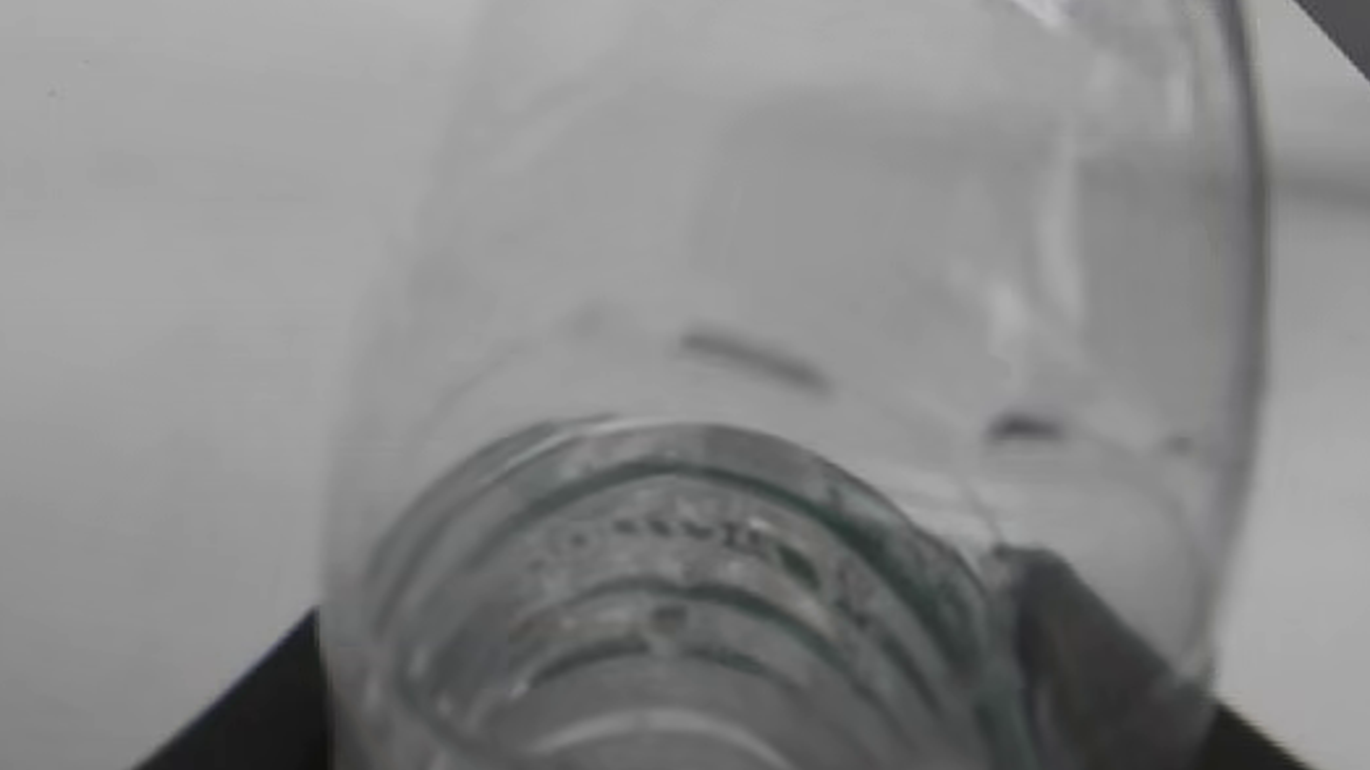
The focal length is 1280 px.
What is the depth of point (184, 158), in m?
0.303
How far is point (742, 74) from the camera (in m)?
0.378
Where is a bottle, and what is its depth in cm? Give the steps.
Location: (884, 205)
Edges: (375, 311), (1263, 311)
Size in the image = 1263 - 375 = 888 px
Actual size: about 20.9 cm
Depth = focal length * actual size / size in the image = 1280 * 20.9 / 888 = 30.1 cm
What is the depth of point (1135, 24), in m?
0.460
